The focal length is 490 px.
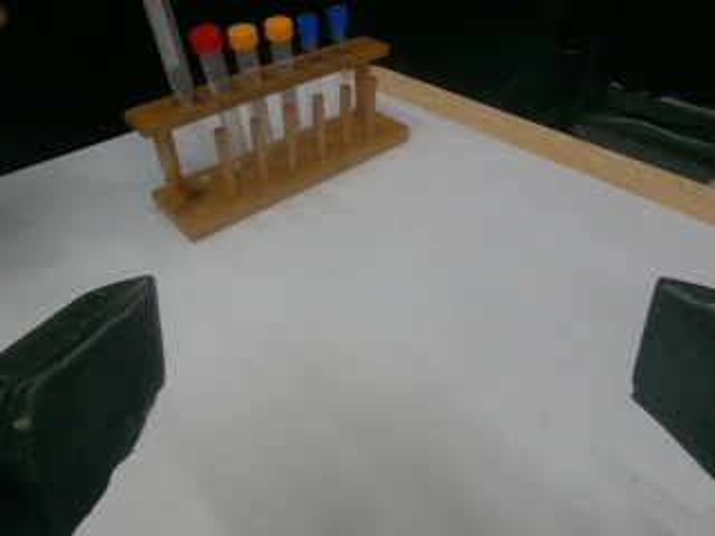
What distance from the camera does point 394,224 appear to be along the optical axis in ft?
1.266

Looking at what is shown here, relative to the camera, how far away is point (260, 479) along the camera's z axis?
9.26 inches

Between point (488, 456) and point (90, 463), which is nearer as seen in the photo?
point (90, 463)

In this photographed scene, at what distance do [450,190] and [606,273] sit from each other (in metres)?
0.140

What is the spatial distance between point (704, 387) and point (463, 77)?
5.357 ft

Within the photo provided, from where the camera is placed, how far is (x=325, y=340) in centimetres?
29.9

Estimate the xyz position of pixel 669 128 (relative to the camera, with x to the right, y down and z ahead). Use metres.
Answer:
(1.136, -0.510, 1.783)

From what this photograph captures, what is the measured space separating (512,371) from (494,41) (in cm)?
144.3

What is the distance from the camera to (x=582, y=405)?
266 millimetres

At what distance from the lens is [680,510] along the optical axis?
0.740ft

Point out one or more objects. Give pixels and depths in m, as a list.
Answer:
- red-capped tube (202, 36): 0.332 m

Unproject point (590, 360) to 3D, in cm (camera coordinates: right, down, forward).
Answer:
(13.7, 5.5, 28.8)

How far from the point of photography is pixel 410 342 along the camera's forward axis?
298mm

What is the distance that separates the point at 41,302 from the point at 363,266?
0.725 ft

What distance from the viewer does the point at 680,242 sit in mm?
367

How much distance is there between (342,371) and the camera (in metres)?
0.282

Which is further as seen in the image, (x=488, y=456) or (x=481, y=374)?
(x=481, y=374)

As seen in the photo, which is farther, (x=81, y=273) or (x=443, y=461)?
(x=81, y=273)
